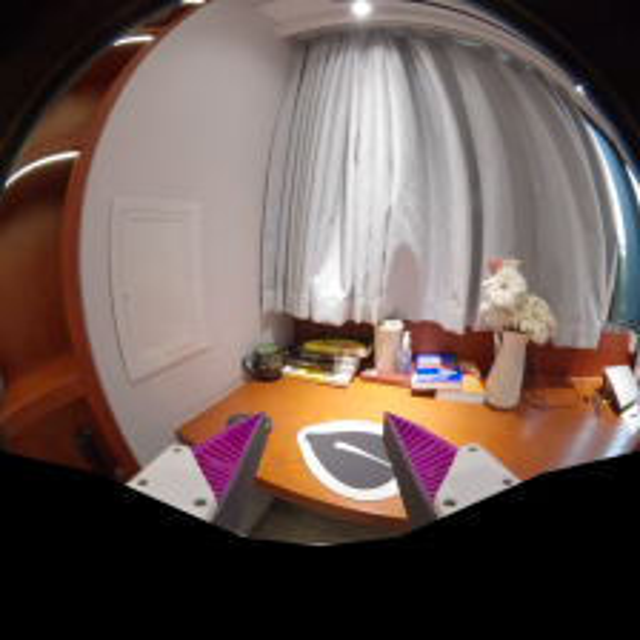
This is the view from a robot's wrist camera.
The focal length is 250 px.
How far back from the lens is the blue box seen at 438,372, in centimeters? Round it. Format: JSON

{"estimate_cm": 66}

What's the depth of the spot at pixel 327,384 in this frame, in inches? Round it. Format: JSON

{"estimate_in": 29}

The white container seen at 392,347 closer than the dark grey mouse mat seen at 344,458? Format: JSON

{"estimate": false}

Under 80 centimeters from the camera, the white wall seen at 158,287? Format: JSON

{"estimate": true}

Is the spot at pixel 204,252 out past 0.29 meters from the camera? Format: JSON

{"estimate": true}

